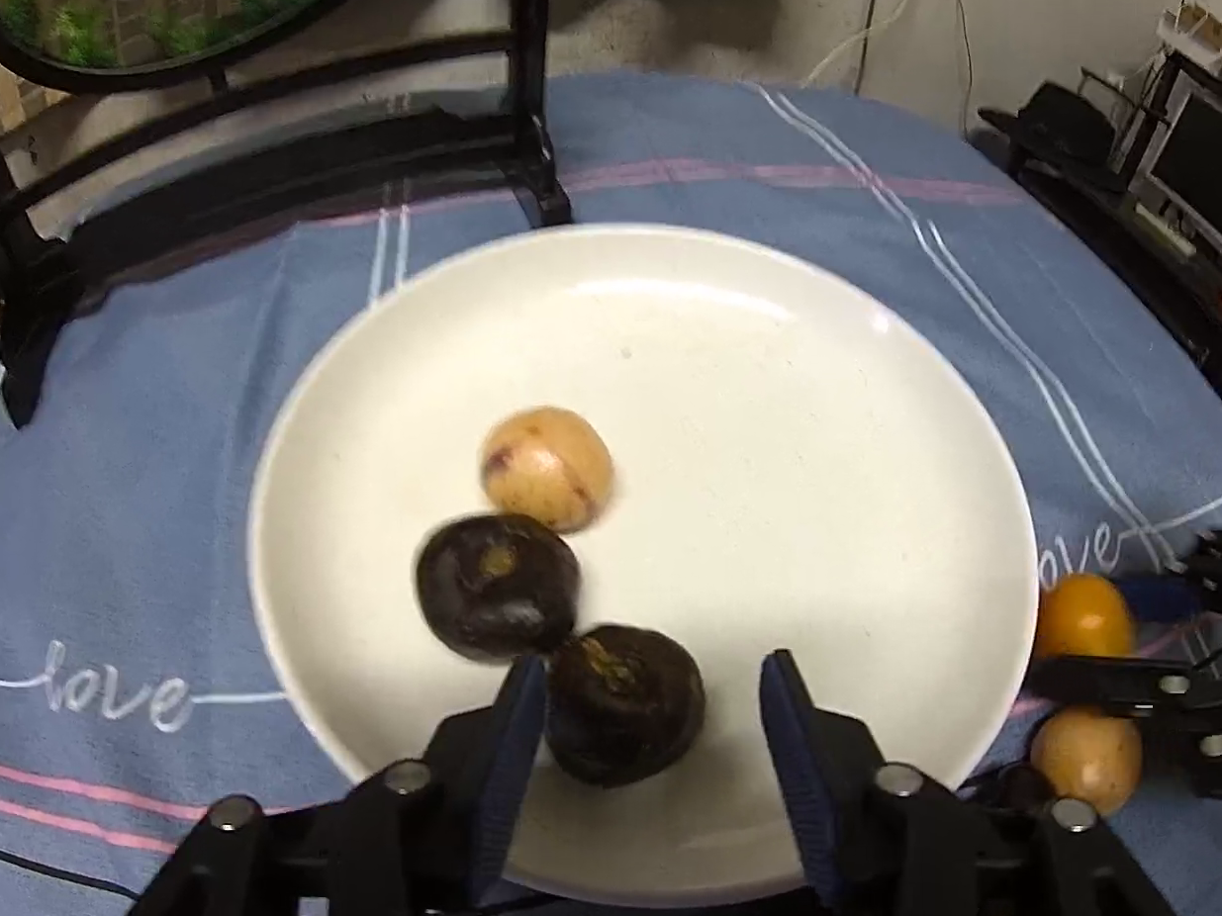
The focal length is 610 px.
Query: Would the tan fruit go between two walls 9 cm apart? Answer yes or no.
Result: Yes
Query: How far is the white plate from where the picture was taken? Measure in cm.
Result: 22.8 cm
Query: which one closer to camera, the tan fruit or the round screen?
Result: The tan fruit
